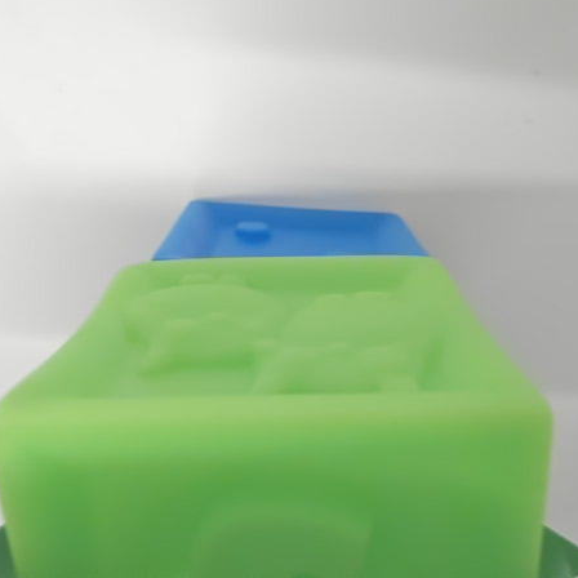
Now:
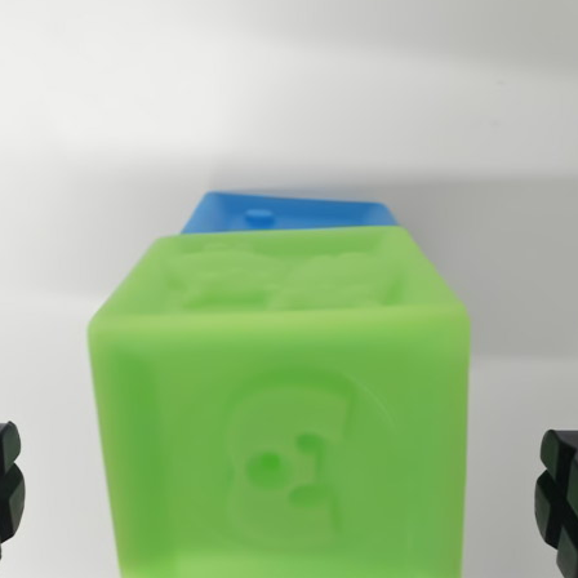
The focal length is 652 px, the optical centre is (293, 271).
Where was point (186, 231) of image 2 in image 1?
[160, 255]
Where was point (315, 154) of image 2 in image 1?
[318, 155]
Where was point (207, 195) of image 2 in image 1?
[190, 204]
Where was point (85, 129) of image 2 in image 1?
[45, 126]
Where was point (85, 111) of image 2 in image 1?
[45, 104]
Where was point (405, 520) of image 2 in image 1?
out of view
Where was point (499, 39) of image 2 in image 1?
[539, 18]
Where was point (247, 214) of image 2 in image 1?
[237, 228]
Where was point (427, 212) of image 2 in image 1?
[450, 223]
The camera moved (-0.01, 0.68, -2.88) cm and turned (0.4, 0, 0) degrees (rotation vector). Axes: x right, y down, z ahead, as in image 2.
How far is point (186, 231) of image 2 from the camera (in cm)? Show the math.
In image 1: (160, 255)
Lens distortion: small
With the camera's turn undone = (160, 255) rotated by (-0.4, 0, 0) degrees = (160, 260)
Shift in y = 260 - 231 = 29 px
Pixels from centre = 260 - 271 = -11 px
Depth = (focal length * move down - pixels from centre * move ahead) / shift = (652 * 0.68 - (-11) * (-2.88)) / 29 = (443.36 - 31.68) / 29 = 411.68 / 29 = 14.2 cm
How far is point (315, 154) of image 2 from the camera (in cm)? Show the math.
In image 1: (318, 155)
Lens distortion: small
With the camera's turn undone = (318, 155) rotated by (-0.4, 0, 0) degrees = (318, 160)
Shift in y = 160 - 154 = 6 px, too small to triangulate
Depth ~ 18.7 cm
